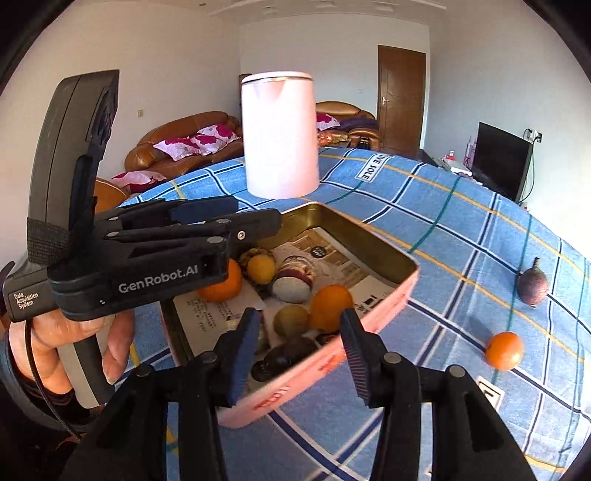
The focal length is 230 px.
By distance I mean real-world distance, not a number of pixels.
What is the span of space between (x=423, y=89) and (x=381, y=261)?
4520 mm

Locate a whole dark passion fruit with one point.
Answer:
(532, 286)

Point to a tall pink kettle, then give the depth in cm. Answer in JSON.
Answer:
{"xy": [280, 135], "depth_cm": 31.6}

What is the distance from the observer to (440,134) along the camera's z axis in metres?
2.570

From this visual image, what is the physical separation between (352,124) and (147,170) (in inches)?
112.73

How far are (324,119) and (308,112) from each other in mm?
3325

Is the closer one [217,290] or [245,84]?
[217,290]

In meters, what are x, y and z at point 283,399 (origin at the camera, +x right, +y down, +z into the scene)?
(-0.010, 0.095, 0.128)

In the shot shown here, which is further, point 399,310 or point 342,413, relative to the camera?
point 399,310

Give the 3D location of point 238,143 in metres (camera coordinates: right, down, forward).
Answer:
(-0.745, -1.392, 2.533)

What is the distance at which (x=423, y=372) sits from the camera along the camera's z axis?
67mm

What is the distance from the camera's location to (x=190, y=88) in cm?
240.6

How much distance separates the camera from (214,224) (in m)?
0.104

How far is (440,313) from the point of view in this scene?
18.4 centimetres

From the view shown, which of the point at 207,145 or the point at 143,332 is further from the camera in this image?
the point at 207,145

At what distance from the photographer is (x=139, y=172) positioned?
1.156 m

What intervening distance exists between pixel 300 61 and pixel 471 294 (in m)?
4.475

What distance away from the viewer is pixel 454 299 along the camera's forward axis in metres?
0.194

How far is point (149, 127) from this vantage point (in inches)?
79.57

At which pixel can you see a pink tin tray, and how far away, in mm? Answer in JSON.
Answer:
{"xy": [384, 255], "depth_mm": 210}
